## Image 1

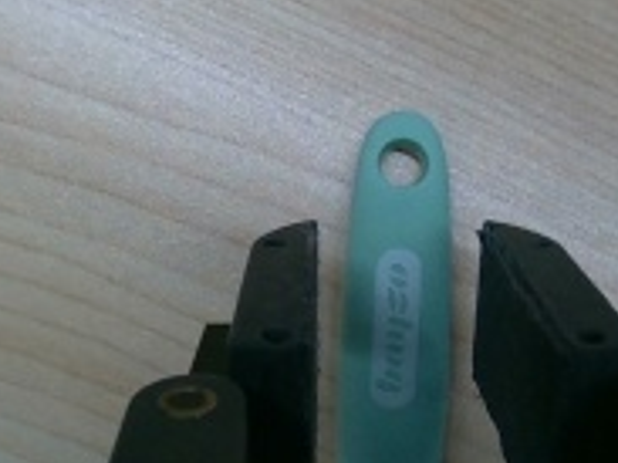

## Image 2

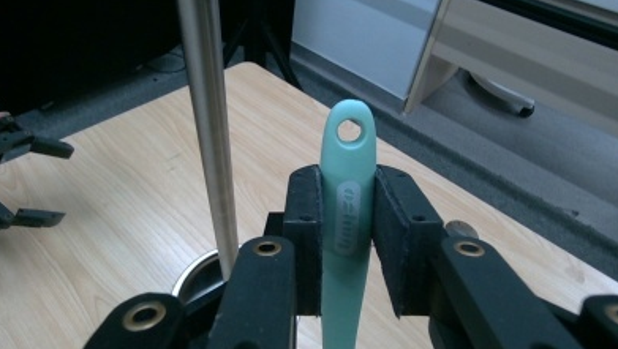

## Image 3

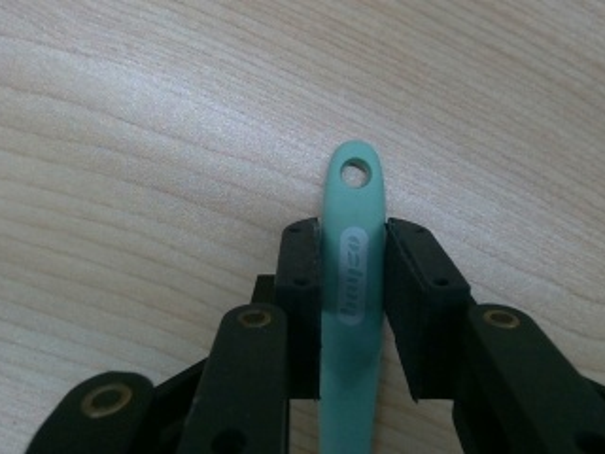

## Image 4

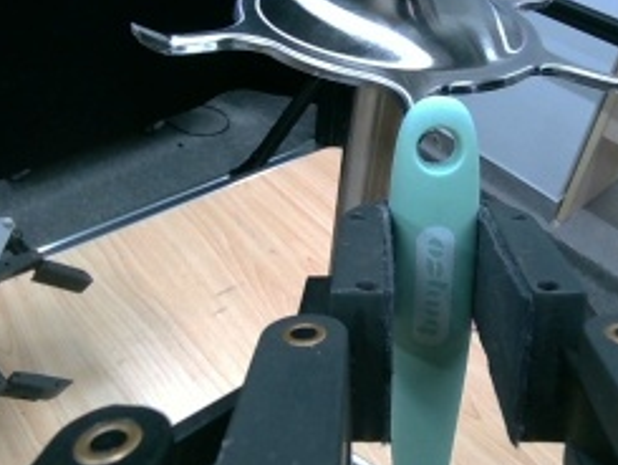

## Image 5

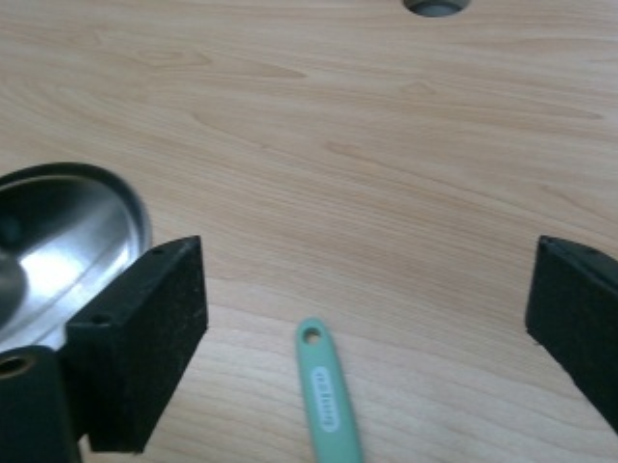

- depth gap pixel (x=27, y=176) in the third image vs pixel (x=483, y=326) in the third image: 4.7 cm
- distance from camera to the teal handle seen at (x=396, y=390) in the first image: 9.6 cm
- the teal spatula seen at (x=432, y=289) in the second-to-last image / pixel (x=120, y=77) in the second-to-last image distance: 171.2 cm
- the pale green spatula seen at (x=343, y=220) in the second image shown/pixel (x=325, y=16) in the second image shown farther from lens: pixel (x=325, y=16) in the second image shown
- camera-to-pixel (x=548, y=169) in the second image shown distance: 150.8 cm
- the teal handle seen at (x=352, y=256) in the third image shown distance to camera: 9.0 cm
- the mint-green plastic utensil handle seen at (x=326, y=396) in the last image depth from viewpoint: 16.2 cm
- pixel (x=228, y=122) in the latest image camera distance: 26.2 cm
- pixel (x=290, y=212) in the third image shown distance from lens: 11.3 cm
